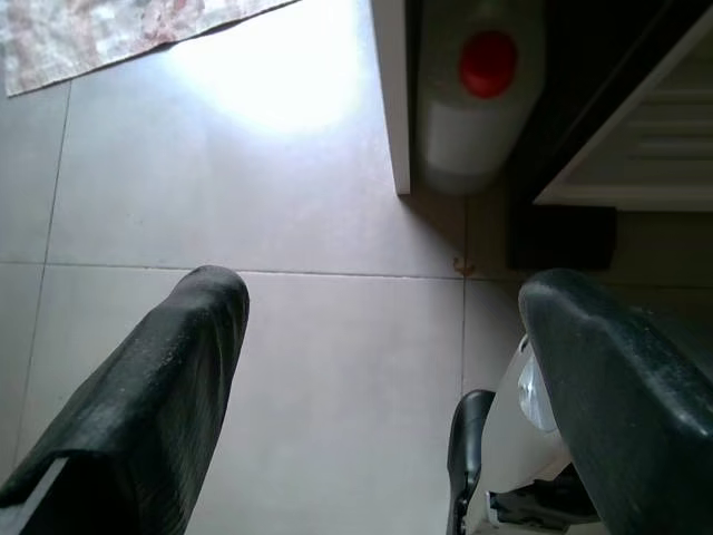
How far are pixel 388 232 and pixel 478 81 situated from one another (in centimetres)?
26.5

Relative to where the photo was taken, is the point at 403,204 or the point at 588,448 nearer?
the point at 588,448

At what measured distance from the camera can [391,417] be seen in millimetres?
548

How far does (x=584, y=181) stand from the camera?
1.497ft

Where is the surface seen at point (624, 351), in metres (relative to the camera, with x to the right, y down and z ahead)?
(0.038, 0.012, 0.066)

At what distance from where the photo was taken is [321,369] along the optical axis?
22.34 inches

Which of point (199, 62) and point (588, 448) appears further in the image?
point (199, 62)

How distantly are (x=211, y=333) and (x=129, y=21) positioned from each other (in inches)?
30.80

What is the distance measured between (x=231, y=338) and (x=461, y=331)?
49.4 centimetres

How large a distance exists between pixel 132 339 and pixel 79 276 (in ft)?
2.200

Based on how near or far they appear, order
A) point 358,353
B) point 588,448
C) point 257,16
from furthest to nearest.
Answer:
1. point 257,16
2. point 358,353
3. point 588,448

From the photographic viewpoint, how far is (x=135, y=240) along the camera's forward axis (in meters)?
0.628

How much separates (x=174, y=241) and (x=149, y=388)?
606 millimetres

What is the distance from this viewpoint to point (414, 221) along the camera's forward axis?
57.9 cm

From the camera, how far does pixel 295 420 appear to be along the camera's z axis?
562 millimetres

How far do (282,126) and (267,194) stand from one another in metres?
0.097

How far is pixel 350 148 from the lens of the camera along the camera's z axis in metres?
0.600

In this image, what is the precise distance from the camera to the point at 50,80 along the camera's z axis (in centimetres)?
68.6

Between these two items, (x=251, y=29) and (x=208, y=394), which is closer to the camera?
(x=208, y=394)

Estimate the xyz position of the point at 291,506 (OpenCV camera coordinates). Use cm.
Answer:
(-8.4, 28.9, 54.8)

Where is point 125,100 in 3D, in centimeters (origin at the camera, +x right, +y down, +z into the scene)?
(-34.5, -24.6, 66.2)

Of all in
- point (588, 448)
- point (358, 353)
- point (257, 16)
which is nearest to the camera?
point (588, 448)

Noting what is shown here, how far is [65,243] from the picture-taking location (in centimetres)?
64.5
